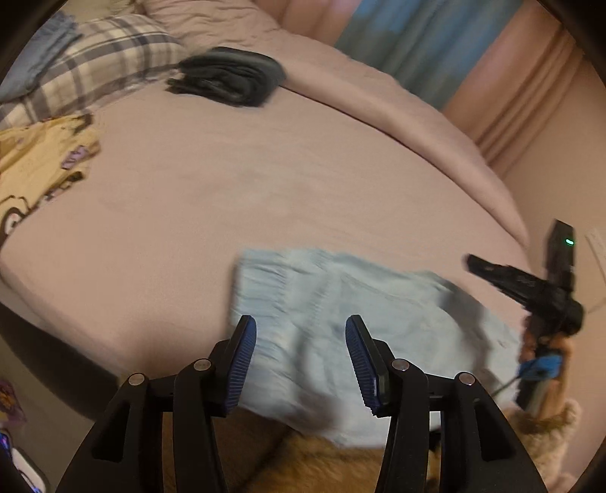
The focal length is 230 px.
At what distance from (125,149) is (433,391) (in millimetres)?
378

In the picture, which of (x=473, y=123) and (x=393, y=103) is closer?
(x=393, y=103)

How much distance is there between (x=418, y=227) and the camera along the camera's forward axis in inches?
14.08

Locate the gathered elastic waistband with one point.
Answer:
(261, 277)

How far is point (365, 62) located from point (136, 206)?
4.408 feet

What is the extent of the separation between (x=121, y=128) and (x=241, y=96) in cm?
22.7

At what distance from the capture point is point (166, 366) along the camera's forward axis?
0.139m

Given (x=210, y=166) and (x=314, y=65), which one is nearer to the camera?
(x=210, y=166)

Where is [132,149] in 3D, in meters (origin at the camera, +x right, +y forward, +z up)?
(-0.225, 0.229, 0.143)

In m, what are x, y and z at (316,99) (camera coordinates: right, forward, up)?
(0.043, 0.533, 0.426)

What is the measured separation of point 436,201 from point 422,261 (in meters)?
0.239

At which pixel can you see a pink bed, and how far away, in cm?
(227, 189), 25.1 cm

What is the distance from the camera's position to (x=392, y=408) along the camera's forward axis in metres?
0.061

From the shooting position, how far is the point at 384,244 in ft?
0.972

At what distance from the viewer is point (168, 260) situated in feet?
0.598

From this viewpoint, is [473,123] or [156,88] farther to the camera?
[473,123]

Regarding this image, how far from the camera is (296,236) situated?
0.249m

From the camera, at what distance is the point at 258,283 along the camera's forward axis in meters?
0.191

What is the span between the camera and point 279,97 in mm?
467
